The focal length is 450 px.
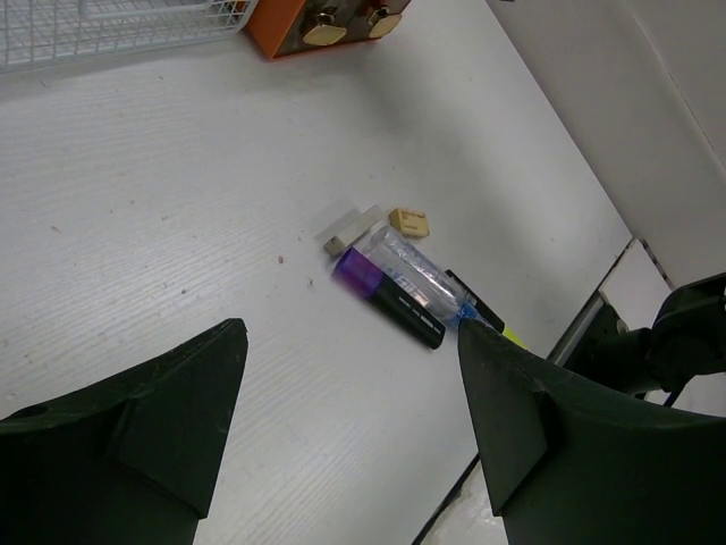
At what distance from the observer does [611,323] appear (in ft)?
1.747

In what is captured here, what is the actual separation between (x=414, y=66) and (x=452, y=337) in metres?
0.311

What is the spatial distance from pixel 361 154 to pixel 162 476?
13.49 inches

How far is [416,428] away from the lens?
1.073 ft

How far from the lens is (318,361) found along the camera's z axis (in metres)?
0.300

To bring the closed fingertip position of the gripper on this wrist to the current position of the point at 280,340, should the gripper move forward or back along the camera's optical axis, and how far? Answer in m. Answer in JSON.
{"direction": "forward", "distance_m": 0.140}

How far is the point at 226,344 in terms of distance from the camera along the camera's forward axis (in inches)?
5.09

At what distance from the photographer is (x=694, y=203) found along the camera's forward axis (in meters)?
0.631

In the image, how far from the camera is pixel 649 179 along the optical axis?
653mm

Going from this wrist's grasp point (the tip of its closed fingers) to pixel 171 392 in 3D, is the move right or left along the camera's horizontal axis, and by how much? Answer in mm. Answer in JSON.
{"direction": "left", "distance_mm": 35}

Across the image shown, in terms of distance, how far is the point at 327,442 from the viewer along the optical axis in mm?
284

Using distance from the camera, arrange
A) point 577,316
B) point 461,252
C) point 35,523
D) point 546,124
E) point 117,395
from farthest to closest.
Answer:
1. point 546,124
2. point 577,316
3. point 461,252
4. point 117,395
5. point 35,523

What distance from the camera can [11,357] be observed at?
8.19 inches

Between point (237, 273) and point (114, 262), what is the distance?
7.1 centimetres

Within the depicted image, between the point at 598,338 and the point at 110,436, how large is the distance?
0.518 metres

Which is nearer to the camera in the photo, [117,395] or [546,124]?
[117,395]

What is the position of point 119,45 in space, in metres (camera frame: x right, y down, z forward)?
(-0.165, -0.156, 0.294)

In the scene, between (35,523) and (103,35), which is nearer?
(35,523)

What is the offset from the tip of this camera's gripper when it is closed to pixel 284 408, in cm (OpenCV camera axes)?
(-4.5, 6.4, 12.6)

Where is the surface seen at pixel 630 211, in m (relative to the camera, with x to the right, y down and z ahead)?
(0.410, -0.105, 0.684)

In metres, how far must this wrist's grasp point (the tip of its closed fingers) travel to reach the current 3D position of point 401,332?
0.205

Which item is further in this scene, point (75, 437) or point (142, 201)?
point (142, 201)

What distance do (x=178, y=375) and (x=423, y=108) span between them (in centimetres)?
44.3

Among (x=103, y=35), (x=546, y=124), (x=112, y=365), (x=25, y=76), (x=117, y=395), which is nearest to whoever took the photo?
(x=117, y=395)

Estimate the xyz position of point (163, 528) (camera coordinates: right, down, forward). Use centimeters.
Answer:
(-4.2, 5.1, 9.1)

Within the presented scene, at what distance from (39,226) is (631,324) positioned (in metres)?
0.622

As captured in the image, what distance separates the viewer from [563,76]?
0.667 meters
